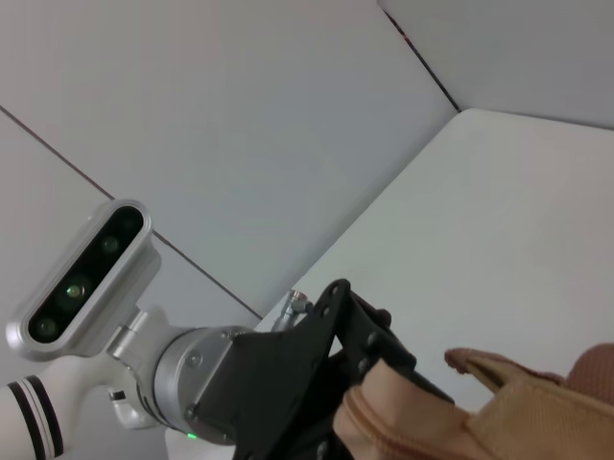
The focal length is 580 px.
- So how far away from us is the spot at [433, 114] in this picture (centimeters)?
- It's 80.9 centimeters away.
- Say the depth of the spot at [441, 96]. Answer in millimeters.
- It's 801 millimeters away.
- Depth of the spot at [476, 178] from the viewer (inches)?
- The spot at [476, 178] sits about 26.2 inches away.
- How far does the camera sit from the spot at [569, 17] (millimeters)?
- The depth is 505 millimeters.
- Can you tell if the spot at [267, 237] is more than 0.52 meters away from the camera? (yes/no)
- yes
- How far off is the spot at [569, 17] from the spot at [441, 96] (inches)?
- About 11.8 inches apart.
